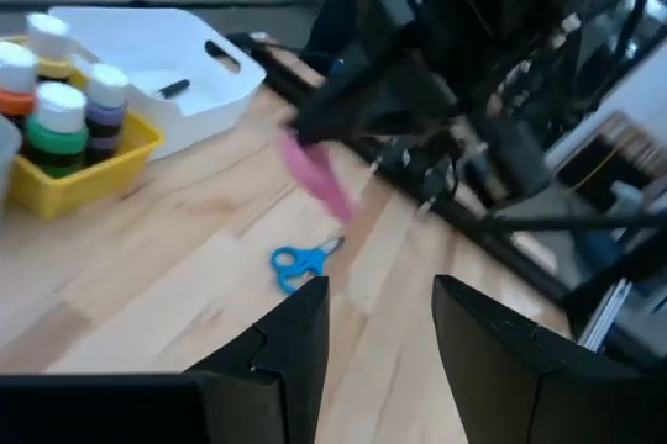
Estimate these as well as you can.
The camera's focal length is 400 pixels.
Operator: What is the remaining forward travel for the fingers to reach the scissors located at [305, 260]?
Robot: about 28.8 centimetres
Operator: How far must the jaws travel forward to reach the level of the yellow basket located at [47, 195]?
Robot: about 17.2 centimetres
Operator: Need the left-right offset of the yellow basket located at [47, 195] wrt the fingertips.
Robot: left by 22.5 centimetres
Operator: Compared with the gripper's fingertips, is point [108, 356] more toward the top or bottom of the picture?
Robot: bottom
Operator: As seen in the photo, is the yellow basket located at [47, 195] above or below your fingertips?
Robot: above
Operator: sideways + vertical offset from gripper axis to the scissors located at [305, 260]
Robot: left by 5.9 centimetres, down by 12.4 centimetres
